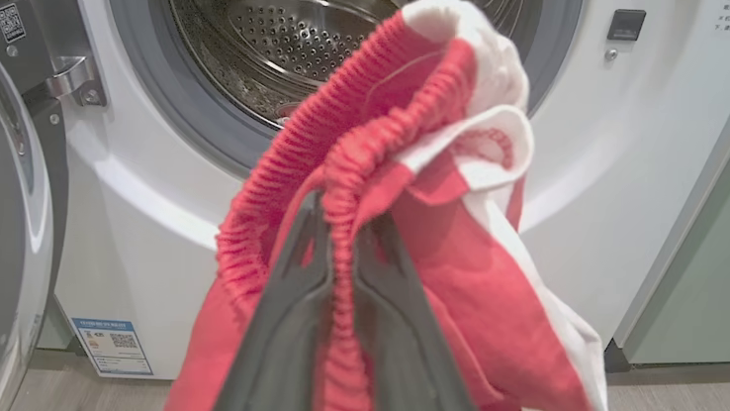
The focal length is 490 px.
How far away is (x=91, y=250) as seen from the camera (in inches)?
18.44

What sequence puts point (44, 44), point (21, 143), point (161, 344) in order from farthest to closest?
point (161, 344) > point (44, 44) > point (21, 143)

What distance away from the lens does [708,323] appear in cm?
55.0

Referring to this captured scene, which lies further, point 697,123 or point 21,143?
point 697,123

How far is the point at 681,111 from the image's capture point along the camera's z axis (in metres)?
0.363

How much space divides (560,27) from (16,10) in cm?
36.1

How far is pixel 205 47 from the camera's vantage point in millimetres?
428

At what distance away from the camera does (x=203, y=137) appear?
40.3 centimetres

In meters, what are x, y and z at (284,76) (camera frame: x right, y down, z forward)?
(-0.076, -0.120, 0.444)

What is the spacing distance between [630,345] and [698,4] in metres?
0.411

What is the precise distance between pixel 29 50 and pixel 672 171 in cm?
48.8

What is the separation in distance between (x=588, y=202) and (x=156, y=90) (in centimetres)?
36.9

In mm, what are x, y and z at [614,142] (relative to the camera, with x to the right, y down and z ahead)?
(200, -51, 389)

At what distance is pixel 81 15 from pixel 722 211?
55.3 cm

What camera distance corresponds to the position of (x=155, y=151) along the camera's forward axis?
0.414 metres

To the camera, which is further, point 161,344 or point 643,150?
point 161,344

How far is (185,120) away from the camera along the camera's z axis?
0.391 m

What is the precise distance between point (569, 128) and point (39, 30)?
15.67 inches

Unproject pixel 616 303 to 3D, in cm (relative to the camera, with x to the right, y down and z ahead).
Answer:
(25.8, 10.0, 51.7)

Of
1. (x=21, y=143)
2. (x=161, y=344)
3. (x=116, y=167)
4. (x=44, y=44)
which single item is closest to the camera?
(x=21, y=143)

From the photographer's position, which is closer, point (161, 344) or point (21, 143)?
point (21, 143)

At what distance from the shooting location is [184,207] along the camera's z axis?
1.486ft

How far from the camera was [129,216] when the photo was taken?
0.437 meters
